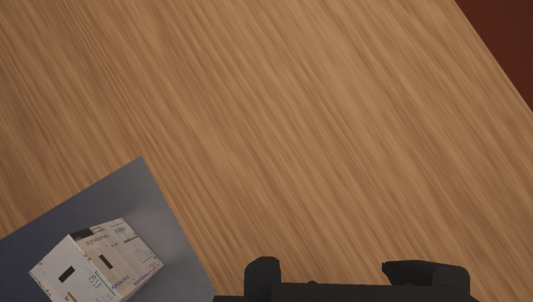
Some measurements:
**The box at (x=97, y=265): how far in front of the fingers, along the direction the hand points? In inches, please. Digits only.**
2.3

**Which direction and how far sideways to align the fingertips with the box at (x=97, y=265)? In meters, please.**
left: 0.160

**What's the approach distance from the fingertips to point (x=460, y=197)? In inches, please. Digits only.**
4.8

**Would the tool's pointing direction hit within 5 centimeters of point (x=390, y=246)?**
No

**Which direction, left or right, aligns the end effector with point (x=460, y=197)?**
right

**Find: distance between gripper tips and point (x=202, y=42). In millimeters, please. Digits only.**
243

